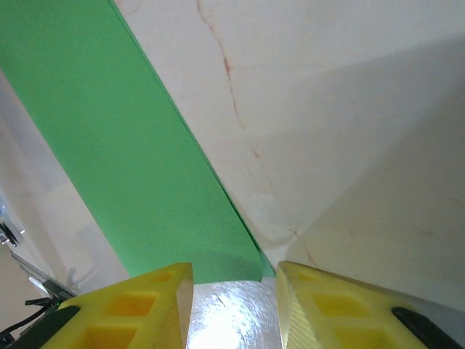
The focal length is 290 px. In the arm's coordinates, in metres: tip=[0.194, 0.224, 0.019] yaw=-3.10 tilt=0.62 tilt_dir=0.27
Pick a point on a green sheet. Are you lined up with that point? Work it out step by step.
Green sheet: at (94, 96)
Going straight down, the gripper lands at: (248, 260)
Error right in the image ≈ -0.070 m
Error up in the image ≈ 0.045 m
Image right, in the arm's axes = (cos(yaw), sin(yaw)) = (cos(-3.10), sin(-3.10)) = (-0.999, -0.042)
Image up, in the arm's axes = (-sin(yaw), cos(yaw)) = (0.042, -0.999)
Move = error right * image right + error up * image up = -0.070 * (-0.999, -0.042) + 0.045 * (0.042, -0.999) = (0.072, -0.042) m
Target = tip + move = (0.194, 0.224) + (0.072, -0.042) = (0.266, 0.182) m
Length of the move = sqrt(0.072^2 + (-0.042)^2) = 0.083 m
Lined up (within 0.02 m)? 0.083 >= 0.02, so no
